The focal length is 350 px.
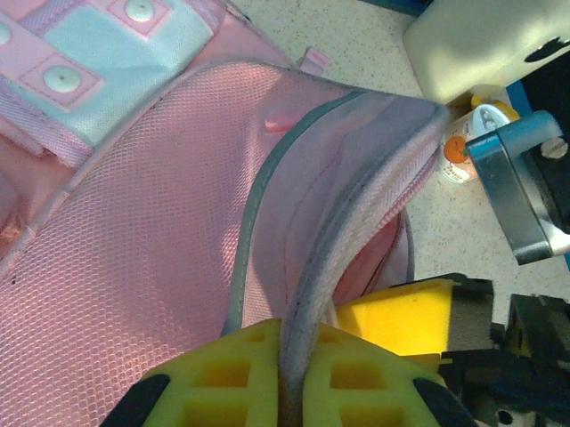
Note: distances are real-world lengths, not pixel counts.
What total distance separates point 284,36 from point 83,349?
358 millimetres

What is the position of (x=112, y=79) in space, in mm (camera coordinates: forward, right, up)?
(192, -96, 75)

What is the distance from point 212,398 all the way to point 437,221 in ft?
1.284

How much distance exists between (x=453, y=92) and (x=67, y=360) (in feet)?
1.572

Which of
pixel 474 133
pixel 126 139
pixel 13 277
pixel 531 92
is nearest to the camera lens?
pixel 13 277

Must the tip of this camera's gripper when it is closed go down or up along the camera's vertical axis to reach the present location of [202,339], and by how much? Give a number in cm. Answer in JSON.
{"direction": "down", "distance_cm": 2.4}

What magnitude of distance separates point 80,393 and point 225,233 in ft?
0.297

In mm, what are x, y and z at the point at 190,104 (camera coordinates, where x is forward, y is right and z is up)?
(195, -53, 61)

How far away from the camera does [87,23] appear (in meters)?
0.196

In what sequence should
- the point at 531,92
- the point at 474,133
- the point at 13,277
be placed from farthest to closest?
the point at 531,92 > the point at 474,133 > the point at 13,277

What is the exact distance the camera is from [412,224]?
15.02 inches

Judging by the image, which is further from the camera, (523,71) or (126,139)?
(523,71)

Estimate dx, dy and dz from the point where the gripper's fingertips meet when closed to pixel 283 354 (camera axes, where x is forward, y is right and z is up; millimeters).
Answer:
(-24, -2, 6)

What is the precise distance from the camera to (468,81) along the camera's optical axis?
421 mm

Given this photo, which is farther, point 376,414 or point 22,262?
point 22,262

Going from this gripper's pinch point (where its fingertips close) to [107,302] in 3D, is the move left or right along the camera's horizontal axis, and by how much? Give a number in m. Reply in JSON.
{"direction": "left", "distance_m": 0.079}

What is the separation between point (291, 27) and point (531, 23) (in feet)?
0.802

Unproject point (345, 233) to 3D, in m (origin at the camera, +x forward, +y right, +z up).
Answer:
(0.072, 0.012, -0.004)

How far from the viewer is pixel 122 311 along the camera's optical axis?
151 millimetres

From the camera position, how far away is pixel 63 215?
0.518ft

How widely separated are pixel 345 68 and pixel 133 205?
327 millimetres

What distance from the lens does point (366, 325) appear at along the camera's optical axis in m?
0.165

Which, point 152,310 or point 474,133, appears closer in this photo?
point 152,310

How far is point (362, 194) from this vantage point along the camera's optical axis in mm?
74

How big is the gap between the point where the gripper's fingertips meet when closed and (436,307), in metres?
0.088

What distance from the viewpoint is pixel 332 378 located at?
0.070 meters

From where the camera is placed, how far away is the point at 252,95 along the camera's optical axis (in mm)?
210
